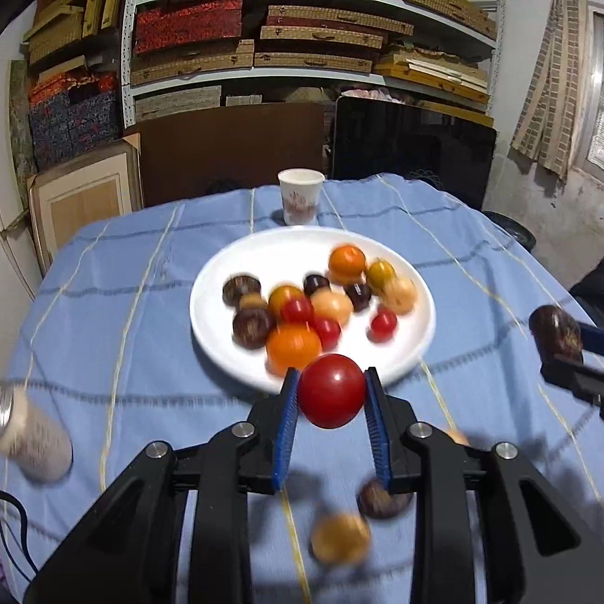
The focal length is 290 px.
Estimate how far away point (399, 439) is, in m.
0.07
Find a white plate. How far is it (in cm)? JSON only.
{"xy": [223, 279], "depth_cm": 31.4}
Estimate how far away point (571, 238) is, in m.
1.06
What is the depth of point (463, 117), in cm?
116.9
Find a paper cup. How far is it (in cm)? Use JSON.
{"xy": [301, 195], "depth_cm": 41.1}
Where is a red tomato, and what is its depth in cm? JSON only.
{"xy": [331, 389], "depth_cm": 10.2}
